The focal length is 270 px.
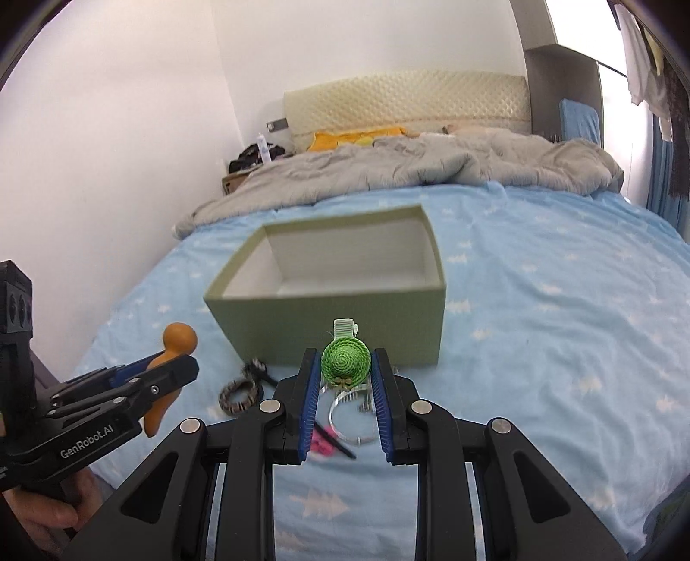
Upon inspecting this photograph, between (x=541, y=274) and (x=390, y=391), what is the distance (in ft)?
1.26

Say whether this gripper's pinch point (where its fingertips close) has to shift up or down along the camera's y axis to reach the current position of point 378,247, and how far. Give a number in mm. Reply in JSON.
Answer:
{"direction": "up", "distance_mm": 95}

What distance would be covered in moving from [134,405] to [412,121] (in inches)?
72.74

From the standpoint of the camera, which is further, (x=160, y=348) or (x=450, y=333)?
(x=160, y=348)

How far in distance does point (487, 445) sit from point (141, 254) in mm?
1411

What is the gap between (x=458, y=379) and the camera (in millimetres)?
240

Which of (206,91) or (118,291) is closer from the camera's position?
(118,291)

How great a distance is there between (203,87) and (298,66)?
0.69m

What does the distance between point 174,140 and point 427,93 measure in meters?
1.58

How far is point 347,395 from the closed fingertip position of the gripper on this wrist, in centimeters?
14.4

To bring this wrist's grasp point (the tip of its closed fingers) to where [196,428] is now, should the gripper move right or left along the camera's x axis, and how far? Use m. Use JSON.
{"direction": "left", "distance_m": 0.044}

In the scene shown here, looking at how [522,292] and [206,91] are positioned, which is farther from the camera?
[206,91]

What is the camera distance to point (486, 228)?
44.9cm

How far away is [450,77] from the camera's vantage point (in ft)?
3.94

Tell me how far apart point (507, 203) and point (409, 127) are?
4.153 ft

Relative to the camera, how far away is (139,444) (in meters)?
0.21

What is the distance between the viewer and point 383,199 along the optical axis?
65.6 centimetres

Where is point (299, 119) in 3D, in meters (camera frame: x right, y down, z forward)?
(-0.301, -1.178, 1.568)

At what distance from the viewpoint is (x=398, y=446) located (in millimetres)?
66

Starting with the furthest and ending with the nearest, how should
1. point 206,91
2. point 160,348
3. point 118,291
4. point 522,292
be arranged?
point 206,91
point 118,291
point 160,348
point 522,292

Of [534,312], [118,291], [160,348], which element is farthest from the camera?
[118,291]

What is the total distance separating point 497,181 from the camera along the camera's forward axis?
0.58m

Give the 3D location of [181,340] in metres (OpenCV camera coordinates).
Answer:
(-0.112, 0.037, 0.157)

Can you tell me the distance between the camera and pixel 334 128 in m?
1.56

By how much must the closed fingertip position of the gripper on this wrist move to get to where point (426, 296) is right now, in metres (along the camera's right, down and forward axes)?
(0.066, -0.030, 0.075)

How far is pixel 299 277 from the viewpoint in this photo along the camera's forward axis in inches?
17.14

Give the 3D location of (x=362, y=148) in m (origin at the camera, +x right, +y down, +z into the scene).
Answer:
(0.094, -0.661, 1.131)
